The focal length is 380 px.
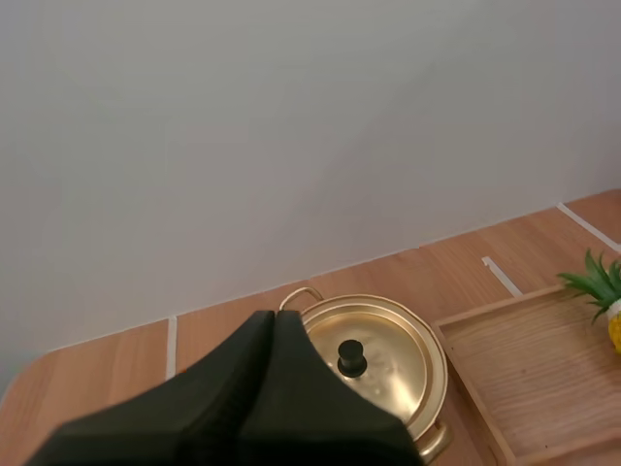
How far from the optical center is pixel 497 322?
0.443 m

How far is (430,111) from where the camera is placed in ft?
1.443

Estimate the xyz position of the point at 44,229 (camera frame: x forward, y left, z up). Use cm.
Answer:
(41.8, 30.3, -0.2)

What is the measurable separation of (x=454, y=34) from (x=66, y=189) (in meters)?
0.438

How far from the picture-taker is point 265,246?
50.9 centimetres

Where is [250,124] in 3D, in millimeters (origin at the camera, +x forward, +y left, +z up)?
(400, 68, 109)

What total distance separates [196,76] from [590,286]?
0.459 meters

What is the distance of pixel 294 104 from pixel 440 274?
304 mm

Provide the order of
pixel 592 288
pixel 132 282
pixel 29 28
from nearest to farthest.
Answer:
1. pixel 29 28
2. pixel 592 288
3. pixel 132 282

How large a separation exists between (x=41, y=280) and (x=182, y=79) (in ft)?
1.020

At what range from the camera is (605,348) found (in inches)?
15.67

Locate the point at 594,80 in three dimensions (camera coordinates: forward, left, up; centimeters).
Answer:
(46.7, -34.8, 18.4)

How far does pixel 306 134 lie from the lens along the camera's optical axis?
1.384ft

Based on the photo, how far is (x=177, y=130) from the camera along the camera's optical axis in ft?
1.265

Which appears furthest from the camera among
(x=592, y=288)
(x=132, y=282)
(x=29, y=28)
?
(x=132, y=282)

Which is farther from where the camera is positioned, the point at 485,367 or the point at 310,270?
the point at 310,270

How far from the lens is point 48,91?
0.334m

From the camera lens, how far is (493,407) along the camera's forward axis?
372mm

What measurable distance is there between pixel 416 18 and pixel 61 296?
0.530m

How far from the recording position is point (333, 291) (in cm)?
53.6

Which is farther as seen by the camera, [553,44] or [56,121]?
[553,44]

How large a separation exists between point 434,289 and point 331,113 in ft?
0.886

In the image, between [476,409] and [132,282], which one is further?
[132,282]
